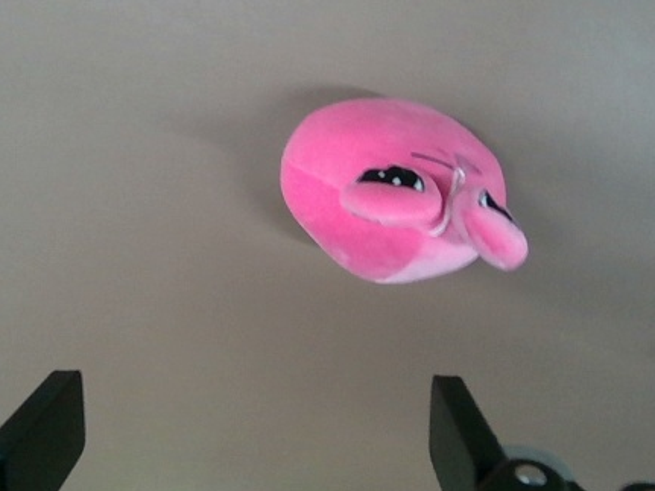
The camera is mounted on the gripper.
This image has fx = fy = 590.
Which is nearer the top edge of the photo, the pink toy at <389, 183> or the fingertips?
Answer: The pink toy at <389, 183> is closer to the top edge than the fingertips.
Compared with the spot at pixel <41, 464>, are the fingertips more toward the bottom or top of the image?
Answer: The fingertips are nearer the top of the image than the spot at pixel <41, 464>.
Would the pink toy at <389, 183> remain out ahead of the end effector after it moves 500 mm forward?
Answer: No.
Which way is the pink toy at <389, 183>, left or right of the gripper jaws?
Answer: Going by the photo, right.
